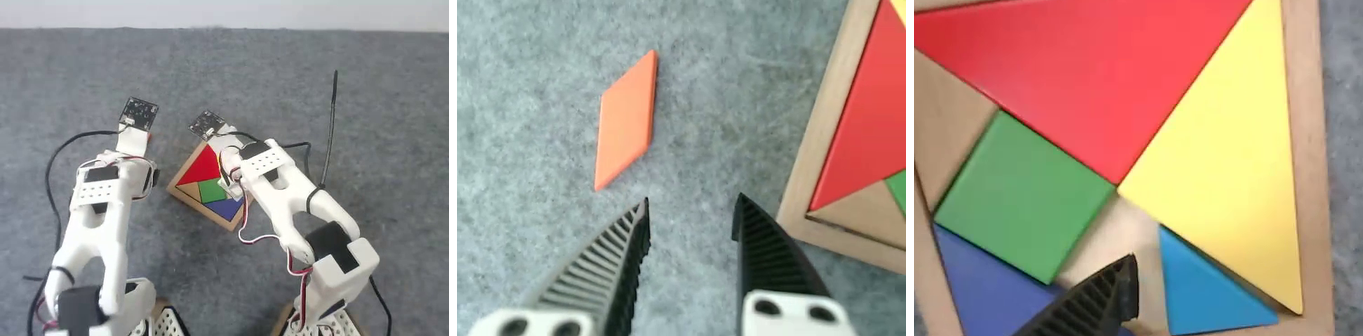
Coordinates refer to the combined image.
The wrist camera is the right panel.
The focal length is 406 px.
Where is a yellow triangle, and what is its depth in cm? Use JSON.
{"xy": [1234, 169], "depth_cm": 12.5}
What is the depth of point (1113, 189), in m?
0.123
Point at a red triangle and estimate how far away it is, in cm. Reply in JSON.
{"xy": [1090, 79], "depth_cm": 11.7}
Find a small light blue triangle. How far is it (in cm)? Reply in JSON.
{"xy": [1202, 296], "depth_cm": 12.9}
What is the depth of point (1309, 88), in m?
0.120
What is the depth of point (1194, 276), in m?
0.128
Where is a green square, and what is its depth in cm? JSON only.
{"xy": [1021, 196], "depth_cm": 12.1}
